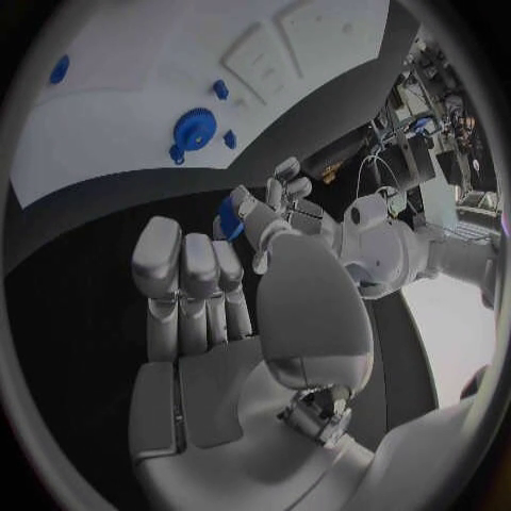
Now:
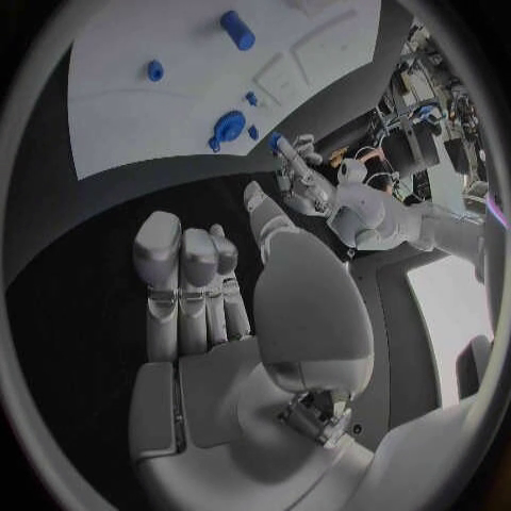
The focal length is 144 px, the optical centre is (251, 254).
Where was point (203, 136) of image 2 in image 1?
[160, 143]
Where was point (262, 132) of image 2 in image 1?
[242, 140]
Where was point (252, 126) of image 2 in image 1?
[229, 131]
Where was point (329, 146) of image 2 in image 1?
[321, 161]
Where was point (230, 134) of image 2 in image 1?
[196, 140]
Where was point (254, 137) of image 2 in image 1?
[232, 147]
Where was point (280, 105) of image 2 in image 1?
[264, 104]
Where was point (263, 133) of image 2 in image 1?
[244, 141]
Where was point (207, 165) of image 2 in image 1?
[177, 180]
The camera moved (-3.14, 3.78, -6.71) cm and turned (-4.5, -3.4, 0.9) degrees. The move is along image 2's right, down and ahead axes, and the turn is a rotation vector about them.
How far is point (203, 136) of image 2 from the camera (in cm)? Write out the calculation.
In image 1: (160, 143)
Lens distortion: too large to triangulate
Depth ≈ 21.8 cm
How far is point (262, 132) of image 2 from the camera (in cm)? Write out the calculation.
In image 1: (242, 140)
Lens distortion: too large to triangulate
Depth ≈ 31.2 cm
